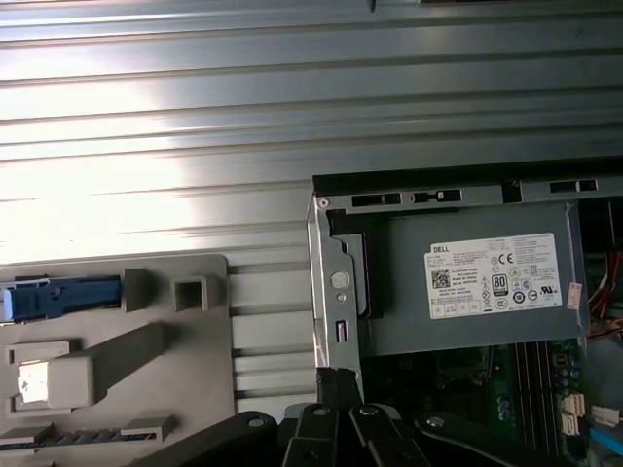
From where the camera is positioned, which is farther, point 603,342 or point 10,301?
point 603,342

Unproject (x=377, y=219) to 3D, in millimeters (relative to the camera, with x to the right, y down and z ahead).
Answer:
(36, -11, 212)

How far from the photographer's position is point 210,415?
36.1 centimetres

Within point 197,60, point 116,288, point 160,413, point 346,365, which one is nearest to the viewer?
point 346,365

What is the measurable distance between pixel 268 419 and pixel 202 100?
34.9 cm

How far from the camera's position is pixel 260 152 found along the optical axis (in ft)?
1.249

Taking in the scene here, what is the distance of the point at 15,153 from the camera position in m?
0.375

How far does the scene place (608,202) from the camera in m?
0.224

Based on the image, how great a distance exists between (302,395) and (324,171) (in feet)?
0.717

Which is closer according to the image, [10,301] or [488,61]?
[10,301]

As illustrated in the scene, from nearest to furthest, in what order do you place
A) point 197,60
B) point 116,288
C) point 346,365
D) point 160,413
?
point 346,365, point 116,288, point 160,413, point 197,60

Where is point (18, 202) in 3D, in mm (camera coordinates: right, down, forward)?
(-286, -35, 372)

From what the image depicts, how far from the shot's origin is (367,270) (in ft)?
0.677

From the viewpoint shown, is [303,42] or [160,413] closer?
[160,413]

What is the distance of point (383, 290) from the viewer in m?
0.214

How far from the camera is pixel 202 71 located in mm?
384

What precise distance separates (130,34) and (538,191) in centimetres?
39.6

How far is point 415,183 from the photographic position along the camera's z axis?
211 mm

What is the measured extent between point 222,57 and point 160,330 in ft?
0.899

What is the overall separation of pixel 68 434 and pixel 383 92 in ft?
1.447

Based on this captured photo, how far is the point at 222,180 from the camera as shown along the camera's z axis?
0.378 meters

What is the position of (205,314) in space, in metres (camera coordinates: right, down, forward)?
(-0.101, 0.072, 0.366)

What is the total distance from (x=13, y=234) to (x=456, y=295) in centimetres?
40.4
